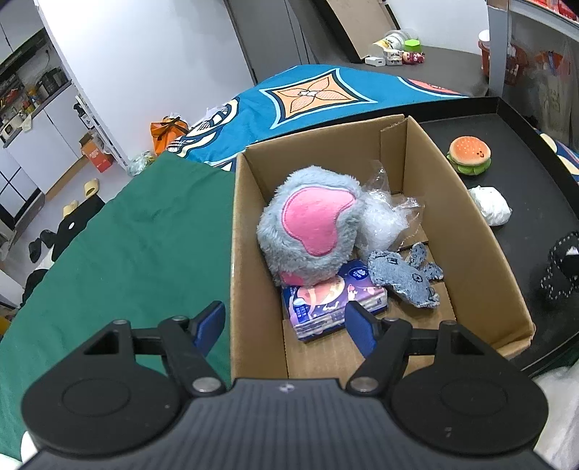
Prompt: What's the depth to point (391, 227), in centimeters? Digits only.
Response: 20.2

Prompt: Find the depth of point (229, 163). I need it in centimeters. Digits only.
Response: 39.0

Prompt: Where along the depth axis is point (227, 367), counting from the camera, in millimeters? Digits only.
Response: 210

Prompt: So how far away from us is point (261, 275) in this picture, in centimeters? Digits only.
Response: 18.8

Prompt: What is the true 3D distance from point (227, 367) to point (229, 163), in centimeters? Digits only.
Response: 29.1

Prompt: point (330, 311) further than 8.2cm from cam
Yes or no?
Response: yes

